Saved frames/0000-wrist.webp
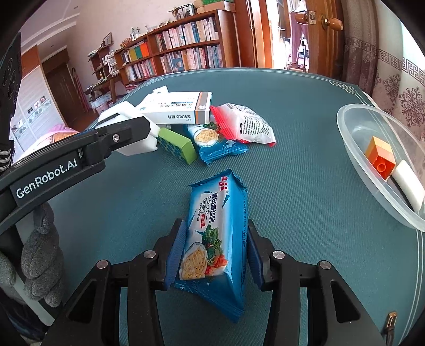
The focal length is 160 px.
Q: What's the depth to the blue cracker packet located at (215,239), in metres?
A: 0.093 m.
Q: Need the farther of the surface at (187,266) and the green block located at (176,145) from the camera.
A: The green block located at (176,145).
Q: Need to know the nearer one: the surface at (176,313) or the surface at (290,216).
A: The surface at (176,313).
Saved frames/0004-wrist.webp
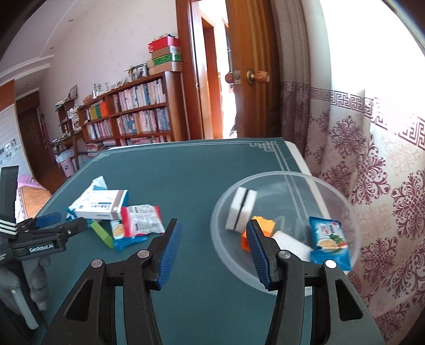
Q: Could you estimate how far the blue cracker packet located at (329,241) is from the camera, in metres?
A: 0.149 m.
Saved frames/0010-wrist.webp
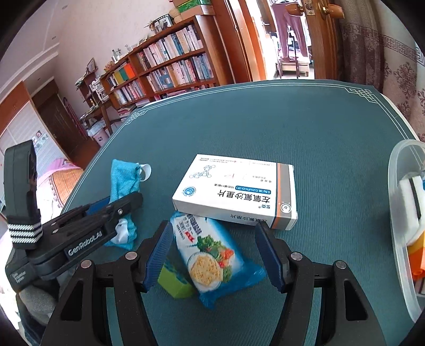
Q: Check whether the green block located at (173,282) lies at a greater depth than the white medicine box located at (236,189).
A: No.
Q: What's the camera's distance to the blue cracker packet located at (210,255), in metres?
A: 0.116 m.
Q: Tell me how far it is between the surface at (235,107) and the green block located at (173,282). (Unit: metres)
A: 0.292 m.
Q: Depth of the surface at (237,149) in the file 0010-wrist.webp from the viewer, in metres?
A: 0.213 m.
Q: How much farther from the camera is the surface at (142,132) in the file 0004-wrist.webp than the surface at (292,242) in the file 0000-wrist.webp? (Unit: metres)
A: 1.338 m.
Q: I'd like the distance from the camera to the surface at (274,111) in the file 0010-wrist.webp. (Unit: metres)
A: 0.241 m.
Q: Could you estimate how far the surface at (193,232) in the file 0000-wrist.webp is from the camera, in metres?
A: 0.108 m.
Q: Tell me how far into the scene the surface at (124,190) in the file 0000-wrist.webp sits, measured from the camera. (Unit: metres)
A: 0.179 m.
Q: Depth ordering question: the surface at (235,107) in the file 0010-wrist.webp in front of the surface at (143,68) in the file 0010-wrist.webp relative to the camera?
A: Yes.
